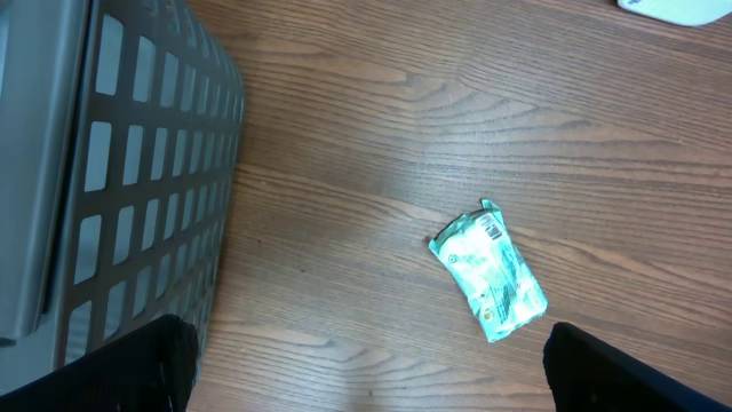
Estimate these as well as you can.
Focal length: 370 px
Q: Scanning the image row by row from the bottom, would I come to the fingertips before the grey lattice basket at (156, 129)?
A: Yes.
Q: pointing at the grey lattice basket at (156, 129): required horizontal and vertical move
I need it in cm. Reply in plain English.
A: 9.9 cm to the left and 2.9 cm up, then it's aligned.
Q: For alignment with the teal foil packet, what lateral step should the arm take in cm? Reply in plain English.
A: Roughly 10.0 cm to the right for the teal foil packet.
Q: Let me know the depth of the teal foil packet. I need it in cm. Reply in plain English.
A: Around 35.7 cm.
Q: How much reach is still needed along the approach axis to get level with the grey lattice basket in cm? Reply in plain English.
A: 10.1 cm more.
